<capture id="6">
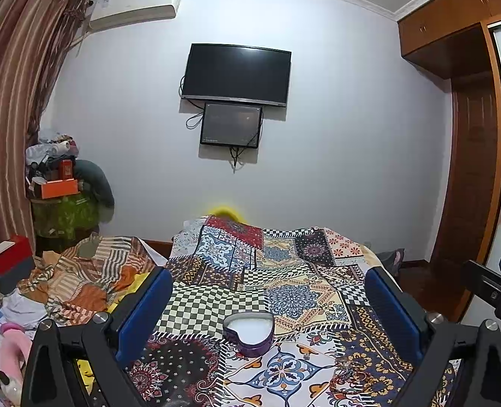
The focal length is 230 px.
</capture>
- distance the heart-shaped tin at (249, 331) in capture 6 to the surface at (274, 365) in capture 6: 0.10 m.
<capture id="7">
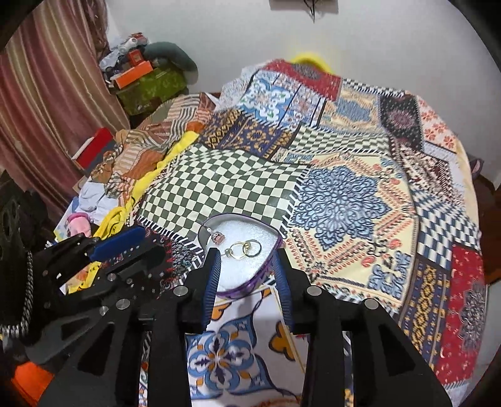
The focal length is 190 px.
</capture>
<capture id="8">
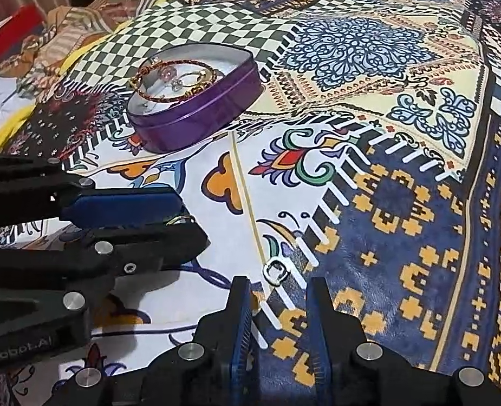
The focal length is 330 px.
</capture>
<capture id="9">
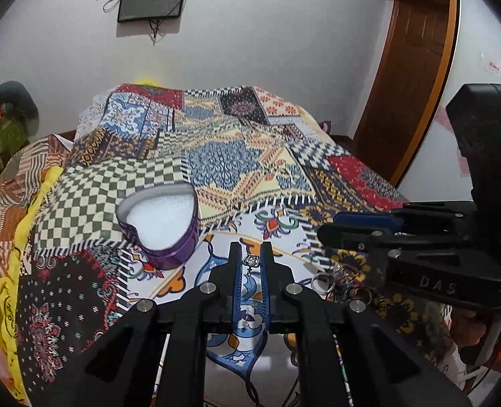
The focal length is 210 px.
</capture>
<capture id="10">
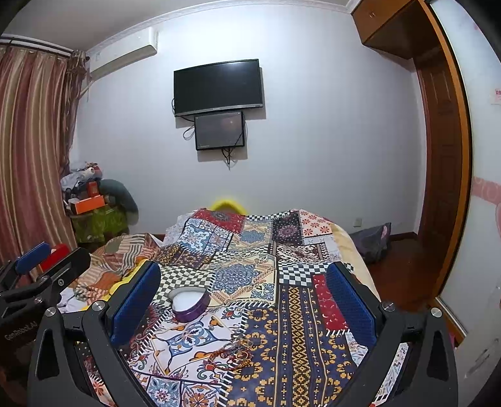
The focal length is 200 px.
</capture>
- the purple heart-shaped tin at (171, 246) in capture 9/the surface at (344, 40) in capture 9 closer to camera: The purple heart-shaped tin at (171, 246) in capture 9.
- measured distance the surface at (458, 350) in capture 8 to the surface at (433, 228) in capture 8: 0.06 m.
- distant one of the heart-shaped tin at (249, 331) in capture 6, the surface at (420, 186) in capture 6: The surface at (420, 186) in capture 6.
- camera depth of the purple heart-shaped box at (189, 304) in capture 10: 0.40 m.
